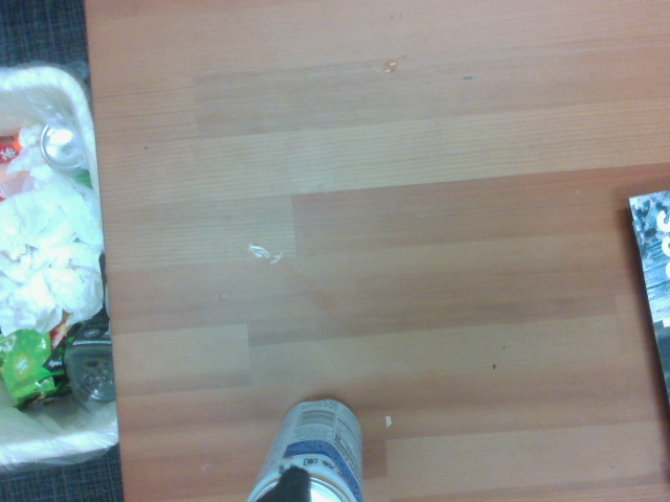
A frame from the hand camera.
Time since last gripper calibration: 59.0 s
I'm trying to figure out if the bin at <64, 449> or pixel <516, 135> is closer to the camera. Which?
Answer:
Pixel <516, 135>
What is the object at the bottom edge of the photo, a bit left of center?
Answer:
It's a drink can with a silver and blue printed design.
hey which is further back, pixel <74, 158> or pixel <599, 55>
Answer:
Pixel <74, 158>
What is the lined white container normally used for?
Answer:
It's normally used for collecting trash.
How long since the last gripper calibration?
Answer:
59.0 s
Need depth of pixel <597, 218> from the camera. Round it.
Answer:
46 cm
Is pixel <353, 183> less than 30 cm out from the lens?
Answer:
Nope
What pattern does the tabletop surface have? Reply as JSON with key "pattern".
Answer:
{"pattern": "wood grain in horizontal strips"}
